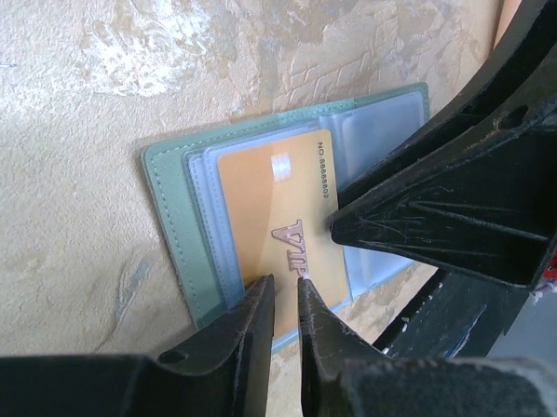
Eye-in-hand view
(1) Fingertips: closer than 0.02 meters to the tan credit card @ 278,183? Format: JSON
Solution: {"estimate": false}
